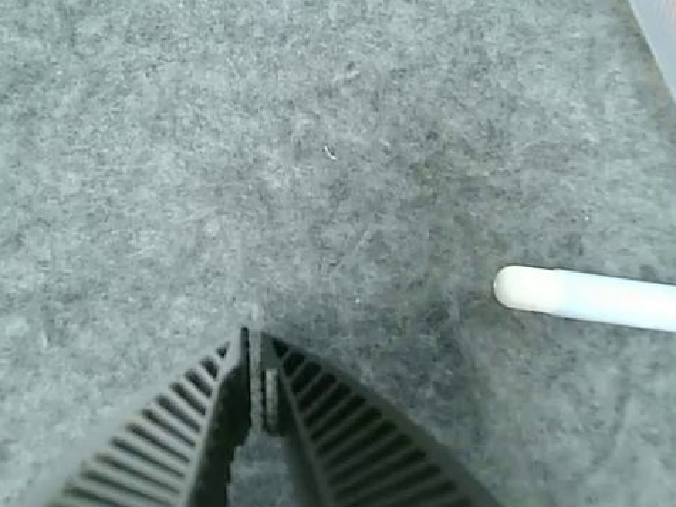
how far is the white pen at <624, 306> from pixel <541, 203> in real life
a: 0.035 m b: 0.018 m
a
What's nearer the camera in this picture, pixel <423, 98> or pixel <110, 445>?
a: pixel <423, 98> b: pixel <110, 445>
b
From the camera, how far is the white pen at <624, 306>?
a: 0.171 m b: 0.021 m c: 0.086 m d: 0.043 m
a
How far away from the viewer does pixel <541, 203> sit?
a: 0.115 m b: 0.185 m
b
